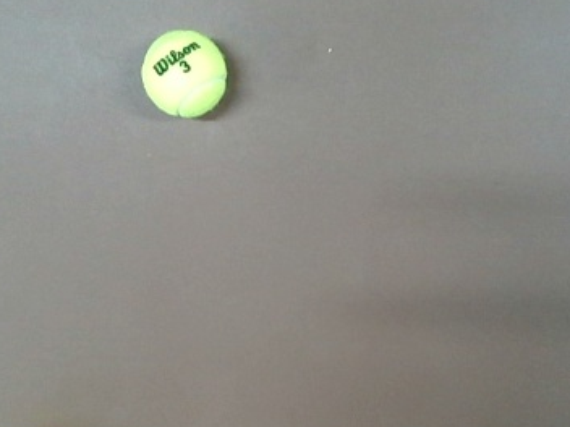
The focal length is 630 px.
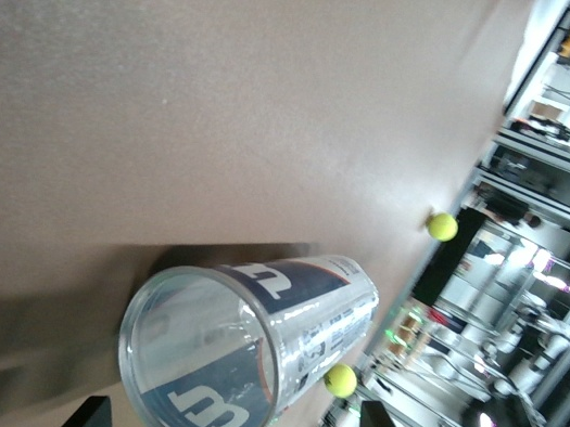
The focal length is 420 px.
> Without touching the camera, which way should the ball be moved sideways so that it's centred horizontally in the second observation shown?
Left
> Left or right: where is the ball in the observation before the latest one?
Left
